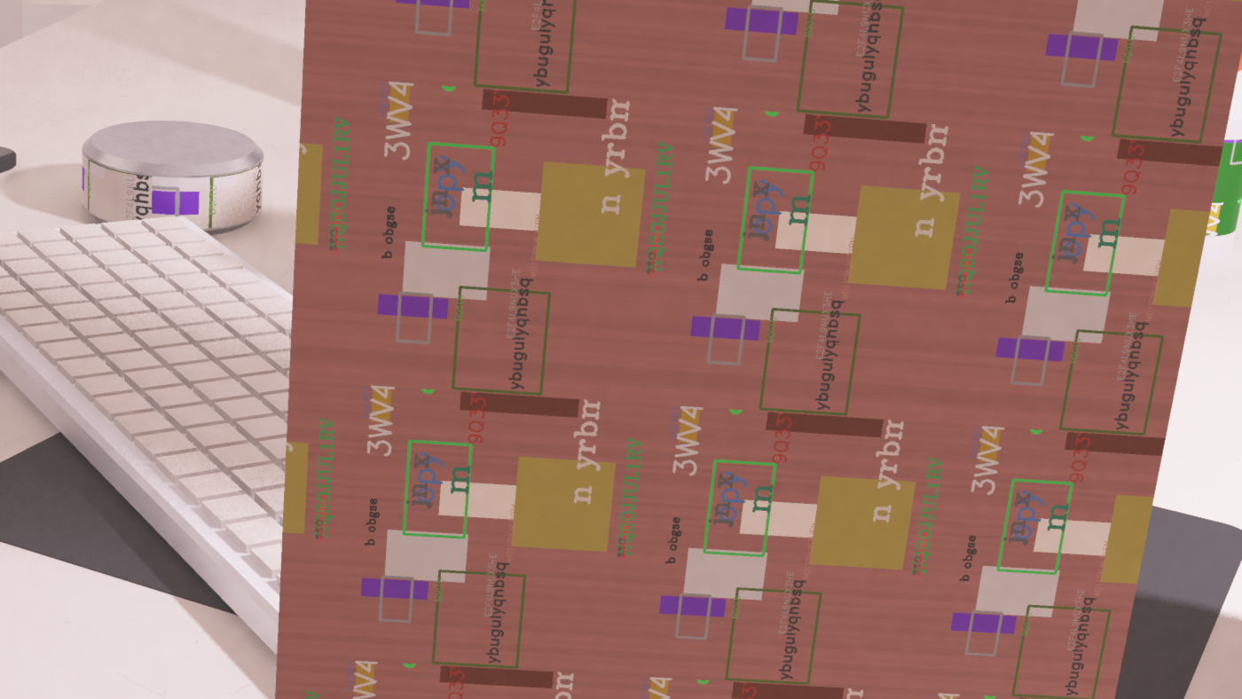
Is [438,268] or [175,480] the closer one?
[438,268]

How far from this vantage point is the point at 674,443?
1.573 ft

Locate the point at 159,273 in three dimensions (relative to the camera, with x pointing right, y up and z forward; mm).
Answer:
(-195, 32, 922)

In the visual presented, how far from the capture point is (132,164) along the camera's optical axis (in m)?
1.005

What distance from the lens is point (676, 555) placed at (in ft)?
1.605

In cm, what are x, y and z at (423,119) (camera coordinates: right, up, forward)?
(-4.1, 4.7, 45.0)

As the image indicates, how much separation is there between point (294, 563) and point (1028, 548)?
16.5 centimetres

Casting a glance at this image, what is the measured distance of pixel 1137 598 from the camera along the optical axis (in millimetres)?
751

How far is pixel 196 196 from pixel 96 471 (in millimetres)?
268

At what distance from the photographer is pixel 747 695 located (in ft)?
1.650

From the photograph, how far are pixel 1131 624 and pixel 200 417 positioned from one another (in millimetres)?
331

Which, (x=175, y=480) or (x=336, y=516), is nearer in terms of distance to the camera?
(x=336, y=516)

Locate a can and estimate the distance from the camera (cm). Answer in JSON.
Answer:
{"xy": [173, 174], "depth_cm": 100.4}

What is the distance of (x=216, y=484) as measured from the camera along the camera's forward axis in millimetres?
727

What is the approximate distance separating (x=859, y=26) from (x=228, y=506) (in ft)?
1.111

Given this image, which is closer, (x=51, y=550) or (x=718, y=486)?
(x=718, y=486)

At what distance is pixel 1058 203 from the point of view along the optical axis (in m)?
0.465

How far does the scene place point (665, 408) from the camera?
1.563 ft
